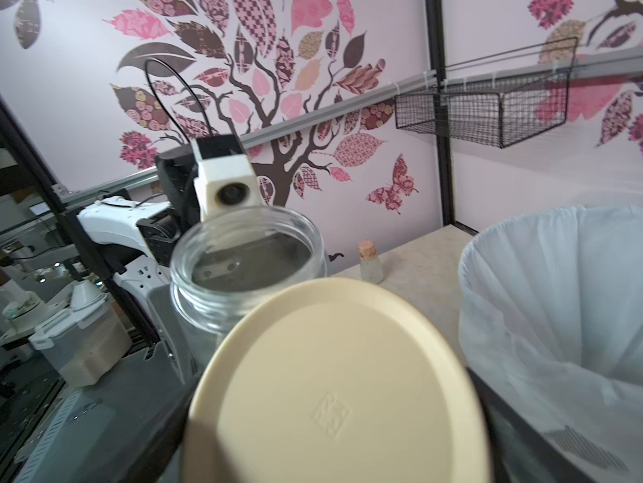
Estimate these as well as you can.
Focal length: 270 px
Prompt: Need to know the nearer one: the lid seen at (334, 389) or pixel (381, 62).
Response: That's the lid seen at (334, 389).

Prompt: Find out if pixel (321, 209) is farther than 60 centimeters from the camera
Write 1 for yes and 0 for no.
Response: 1

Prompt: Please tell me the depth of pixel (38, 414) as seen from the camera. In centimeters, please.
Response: Looks like 73.6 centimeters.

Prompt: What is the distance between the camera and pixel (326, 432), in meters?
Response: That's 0.069 meters.

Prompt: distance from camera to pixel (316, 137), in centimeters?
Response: 76.0 centimeters or so.

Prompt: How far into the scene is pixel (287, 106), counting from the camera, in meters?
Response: About 0.709 meters.

